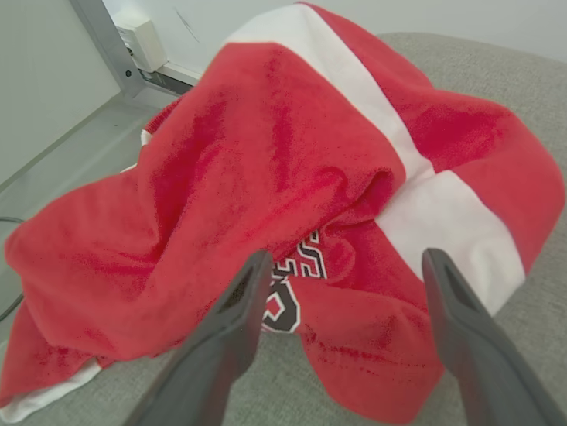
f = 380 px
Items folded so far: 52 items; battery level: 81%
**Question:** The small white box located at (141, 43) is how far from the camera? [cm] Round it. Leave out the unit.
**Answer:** 75

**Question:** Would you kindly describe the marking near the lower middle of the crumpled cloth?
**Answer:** It has partly hidden black and white lettering.

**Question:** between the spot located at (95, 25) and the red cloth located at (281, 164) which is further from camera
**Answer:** spot located at (95, 25)

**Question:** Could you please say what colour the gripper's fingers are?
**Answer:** The gripper's fingers are dark grey.

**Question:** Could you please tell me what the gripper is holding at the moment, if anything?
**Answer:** Nothing that can be seen

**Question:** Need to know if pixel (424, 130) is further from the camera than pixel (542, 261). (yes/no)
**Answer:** yes

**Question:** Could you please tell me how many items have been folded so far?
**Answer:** 52 items

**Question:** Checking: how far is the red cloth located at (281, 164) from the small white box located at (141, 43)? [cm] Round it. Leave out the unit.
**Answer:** 70

